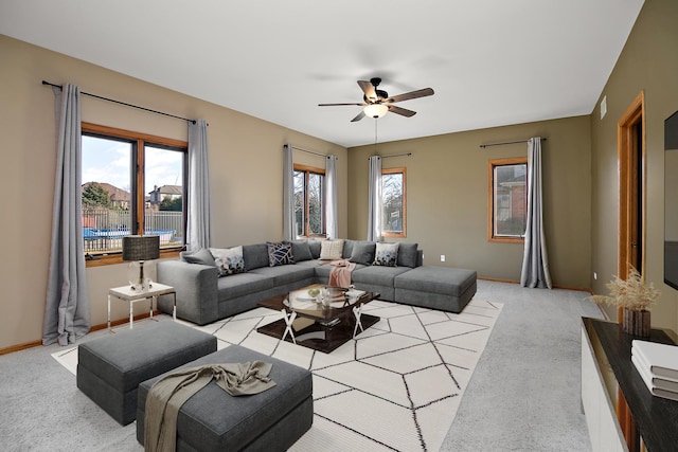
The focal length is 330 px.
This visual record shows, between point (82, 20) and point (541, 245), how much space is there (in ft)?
21.8

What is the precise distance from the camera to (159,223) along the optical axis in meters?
4.39

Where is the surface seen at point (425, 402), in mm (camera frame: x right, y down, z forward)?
(587, 1203, 2213)

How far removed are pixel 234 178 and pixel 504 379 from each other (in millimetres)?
4464

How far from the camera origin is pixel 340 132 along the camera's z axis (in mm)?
6590

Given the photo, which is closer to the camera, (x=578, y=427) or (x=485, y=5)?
(x=578, y=427)

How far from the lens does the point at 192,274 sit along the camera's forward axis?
3.71 m

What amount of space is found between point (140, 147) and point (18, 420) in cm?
305

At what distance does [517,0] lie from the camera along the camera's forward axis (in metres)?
2.51

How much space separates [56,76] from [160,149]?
1.27m

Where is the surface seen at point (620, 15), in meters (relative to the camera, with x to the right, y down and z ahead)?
(2.33, -1.74, 2.69)

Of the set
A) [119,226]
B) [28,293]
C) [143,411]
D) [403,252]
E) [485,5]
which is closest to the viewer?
[143,411]

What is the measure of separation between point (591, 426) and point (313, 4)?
3.29 metres

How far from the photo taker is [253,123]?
5539 millimetres

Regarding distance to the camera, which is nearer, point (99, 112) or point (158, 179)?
point (99, 112)

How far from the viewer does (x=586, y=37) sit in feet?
9.98

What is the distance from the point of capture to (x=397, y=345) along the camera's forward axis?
317 centimetres

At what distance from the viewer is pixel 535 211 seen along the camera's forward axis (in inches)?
221

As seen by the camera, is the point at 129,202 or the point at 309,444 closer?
the point at 309,444

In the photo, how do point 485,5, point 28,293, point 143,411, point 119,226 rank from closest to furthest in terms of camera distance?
point 143,411, point 485,5, point 28,293, point 119,226

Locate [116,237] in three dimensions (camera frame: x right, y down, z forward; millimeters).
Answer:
(-2688, 140, 3924)

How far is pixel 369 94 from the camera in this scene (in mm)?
3625

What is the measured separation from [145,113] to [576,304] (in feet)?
20.8
